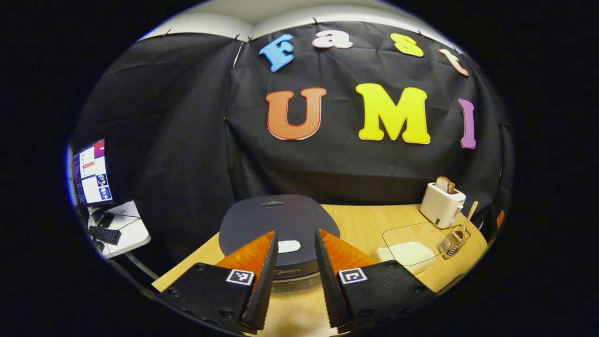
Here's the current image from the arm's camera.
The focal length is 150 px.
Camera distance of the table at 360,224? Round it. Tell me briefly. It's roughly 0.47 metres from the lens.
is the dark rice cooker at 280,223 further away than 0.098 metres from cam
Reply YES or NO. YES.
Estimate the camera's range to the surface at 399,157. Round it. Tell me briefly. Depth: 0.50 metres.
